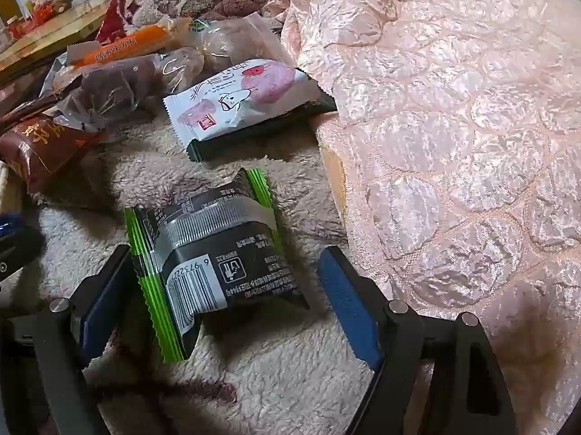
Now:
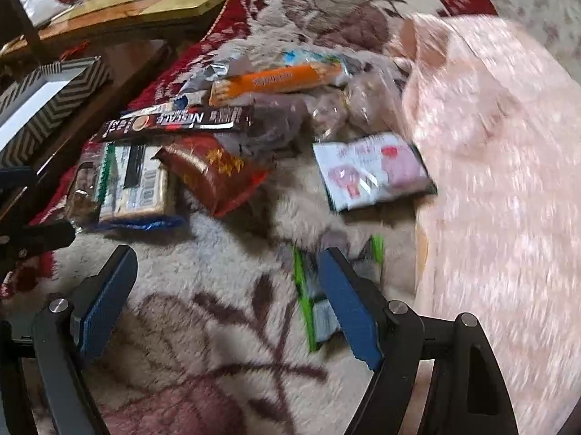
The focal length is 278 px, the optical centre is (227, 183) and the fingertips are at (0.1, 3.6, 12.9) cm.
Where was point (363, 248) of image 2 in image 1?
[231, 183]
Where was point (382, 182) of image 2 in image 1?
[243, 99]
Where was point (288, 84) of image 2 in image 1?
[133, 51]
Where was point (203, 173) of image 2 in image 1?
[21, 150]
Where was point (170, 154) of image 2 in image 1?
[0, 144]
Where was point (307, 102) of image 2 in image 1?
[154, 60]
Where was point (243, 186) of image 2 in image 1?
[65, 154]
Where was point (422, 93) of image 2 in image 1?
[302, 26]
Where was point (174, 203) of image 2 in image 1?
[21, 202]
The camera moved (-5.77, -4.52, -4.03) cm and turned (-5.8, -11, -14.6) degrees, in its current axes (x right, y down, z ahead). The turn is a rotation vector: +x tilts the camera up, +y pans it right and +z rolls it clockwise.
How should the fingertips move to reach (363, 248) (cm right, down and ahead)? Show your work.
Same point in image 1: (231, 183)
Lens distortion: too large to triangulate
Depth by eye ≈ 14.8 cm
Right of the camera ≈ 8.1 cm
Down from the camera ≈ 3.9 cm
Offset = (right, down, depth) - fingertips = (8.1, 3.9, 14.8) - (0.1, 3.6, 12.9) = (8.0, 0.3, 1.9) cm
Is that point where the fingertips would close? no
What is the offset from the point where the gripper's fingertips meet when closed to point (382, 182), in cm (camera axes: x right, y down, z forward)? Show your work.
Same point in image 1: (243, 99)
Lens distortion: large, but it has little effect on this depth
Corrected for the turn = (243, 99) rotated by (5.8, 11, 14.6) degrees = (325, 78)
Parallax in y = 78 - 182 = -104 px
Pixels from centre = 78 - 183 = -105 px
Depth = (focal length × move down - pixels from centre × move ahead) / parallax = (278 × (-4.52) - (-105) × (-4.03)) / (-104) = (-1256.56 - 423.15) / (-104) = -1679.71 / (-104) = 16.2 cm
Right of the camera ≈ 10.2 cm
Down from the camera ≈ -0.1 cm
Offset = (right, down, depth) - fingertips = (10.2, -0.1, 16.2) - (0.1, 3.6, 12.9) = (10.1, -3.7, 3.3) cm
Is that point where the fingertips would close? no
